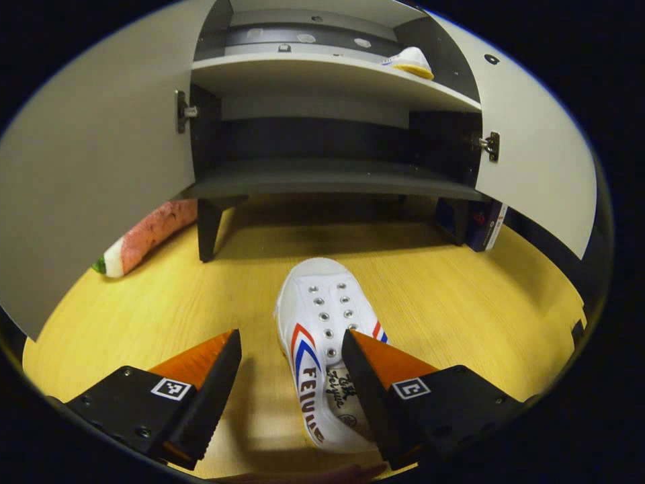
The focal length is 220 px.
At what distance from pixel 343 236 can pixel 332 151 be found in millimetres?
238

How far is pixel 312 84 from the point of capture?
28.7 centimetres

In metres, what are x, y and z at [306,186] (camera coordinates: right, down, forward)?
(-0.017, -0.071, 0.236)

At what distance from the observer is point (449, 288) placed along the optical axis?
26.5 centimetres

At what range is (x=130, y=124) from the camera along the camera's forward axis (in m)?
0.077

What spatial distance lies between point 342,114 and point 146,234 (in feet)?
1.576

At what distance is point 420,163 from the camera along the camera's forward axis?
46.0 cm

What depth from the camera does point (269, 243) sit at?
335mm

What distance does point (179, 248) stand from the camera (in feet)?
0.987

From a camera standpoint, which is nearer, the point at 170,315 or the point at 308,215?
the point at 170,315

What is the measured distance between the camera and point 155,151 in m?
0.120

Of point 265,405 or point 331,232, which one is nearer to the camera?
point 265,405

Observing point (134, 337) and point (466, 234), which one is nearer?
point (134, 337)

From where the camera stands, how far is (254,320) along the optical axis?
20.4cm

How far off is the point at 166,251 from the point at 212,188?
18.1cm

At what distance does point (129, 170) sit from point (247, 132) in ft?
1.200

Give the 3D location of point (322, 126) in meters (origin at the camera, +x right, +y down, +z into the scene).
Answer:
(0.010, -0.291, 0.414)
